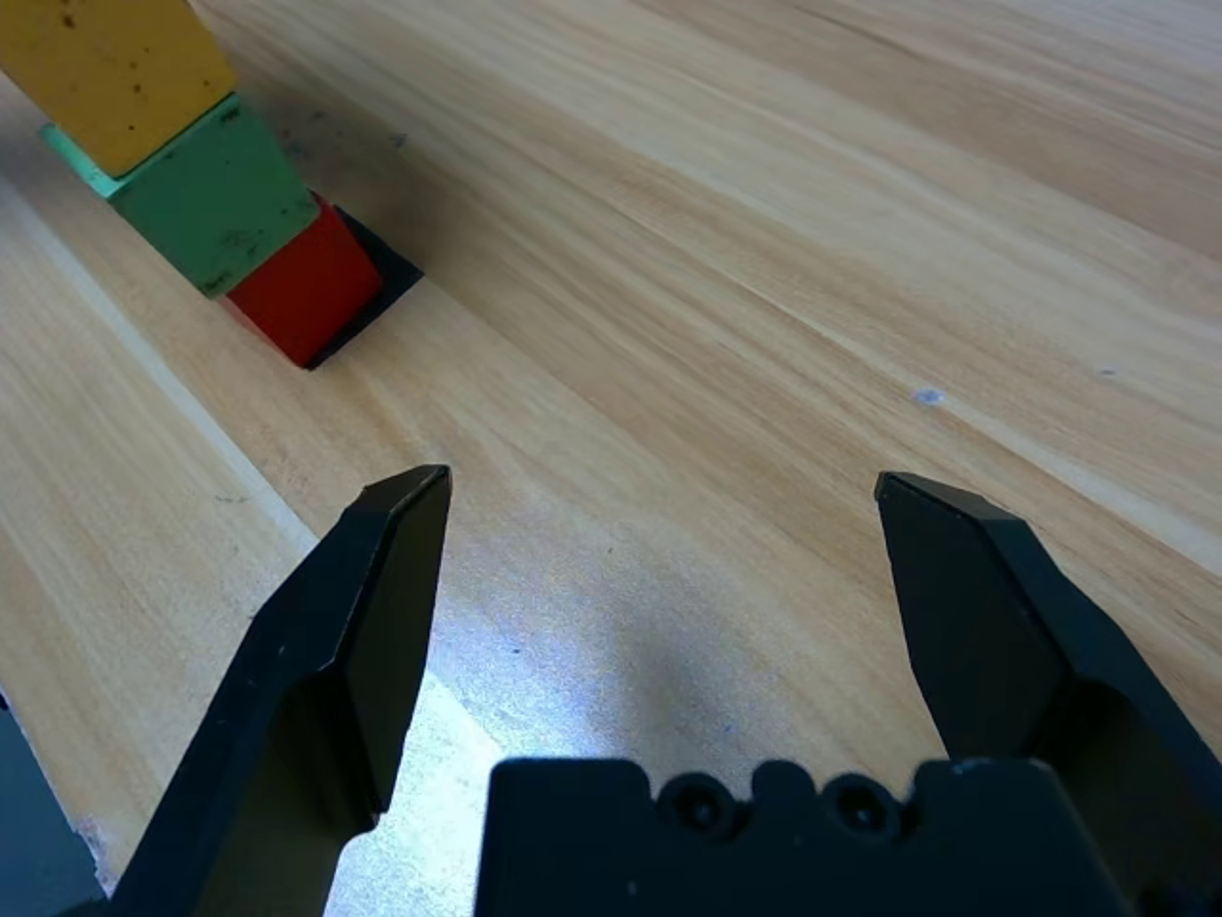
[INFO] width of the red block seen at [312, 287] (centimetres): 4.0
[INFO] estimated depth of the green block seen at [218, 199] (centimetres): 19.0
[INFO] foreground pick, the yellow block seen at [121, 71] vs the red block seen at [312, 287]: yellow block
